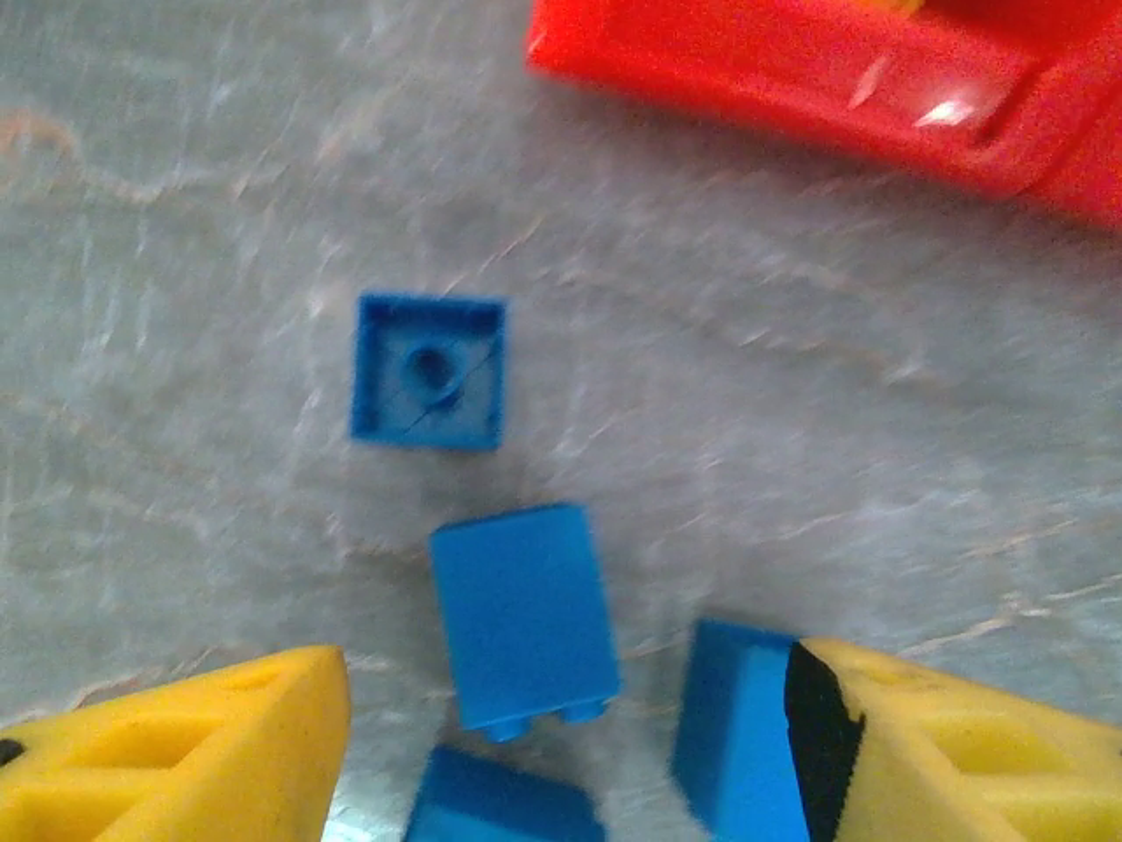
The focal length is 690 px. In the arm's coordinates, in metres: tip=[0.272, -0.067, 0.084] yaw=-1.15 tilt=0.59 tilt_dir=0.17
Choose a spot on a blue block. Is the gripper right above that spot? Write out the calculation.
Blue block: pixel (523, 614)
Going straight down, the gripper lands at: (529, 626)
Gap right in the image: about -0.001 m
Gap up in the image: about 0.003 m
Image right, in the arm's axes = (cos(yaw), sin(yaw)) = (cos(-1.15), sin(-1.15)) = (0.408, -0.913)
Image up, in the arm's axes = (-sin(yaw), cos(yaw)) = (0.913, 0.408)
Move = gap right * image right + gap up * image up = -0.001 * (0.408, -0.913) + 0.003 * (0.913, 0.408) = (0.002, 0.002) m
Goal = tip + move = (0.272, -0.067) + (0.002, 0.002) = (0.274, -0.065) m
Length of the move = sqrt(0.002^2 + 0.002^2) = 0.003 m
Lined up (within 0.02 m)? 0.003 < 0.02, so yes
